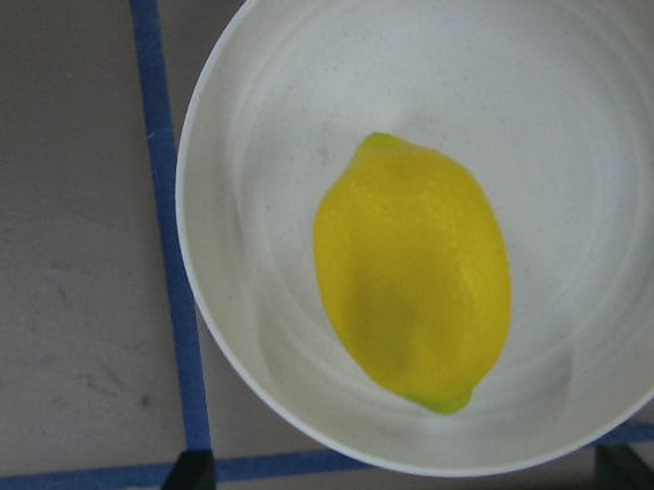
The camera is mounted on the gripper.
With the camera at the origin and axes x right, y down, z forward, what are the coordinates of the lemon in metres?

0.016, 0.005, 0.183

